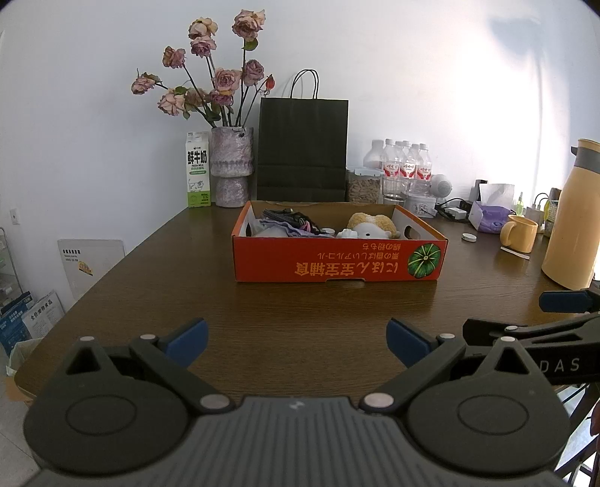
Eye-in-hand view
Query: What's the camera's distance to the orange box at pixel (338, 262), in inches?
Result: 15.8 inches.
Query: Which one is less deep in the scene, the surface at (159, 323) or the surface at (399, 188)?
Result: The surface at (159, 323).
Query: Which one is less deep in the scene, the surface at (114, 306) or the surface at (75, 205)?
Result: The surface at (114, 306).
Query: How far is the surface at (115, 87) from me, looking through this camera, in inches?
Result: 29.3 inches.
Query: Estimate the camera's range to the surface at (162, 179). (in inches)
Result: 35.2 inches.
